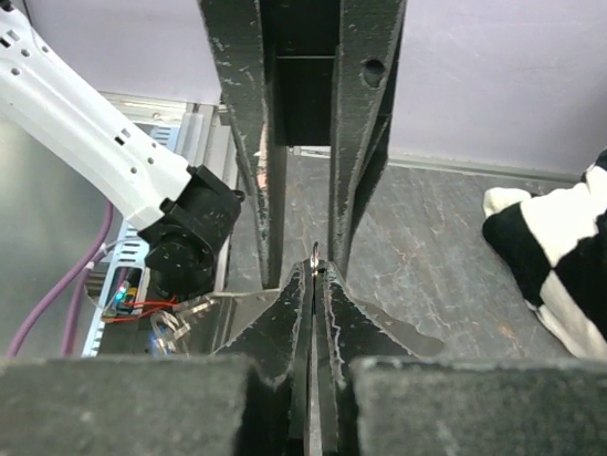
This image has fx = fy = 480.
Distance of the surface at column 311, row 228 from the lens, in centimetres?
It's about 62 centimetres away.

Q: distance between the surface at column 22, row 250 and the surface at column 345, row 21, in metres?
About 0.51 metres apart.

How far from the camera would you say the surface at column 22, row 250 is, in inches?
About 21 inches from the camera.

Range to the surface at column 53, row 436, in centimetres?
The depth is 3 centimetres.

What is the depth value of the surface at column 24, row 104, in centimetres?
It's 36 centimetres away.

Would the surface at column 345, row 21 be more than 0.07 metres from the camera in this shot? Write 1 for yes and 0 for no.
1

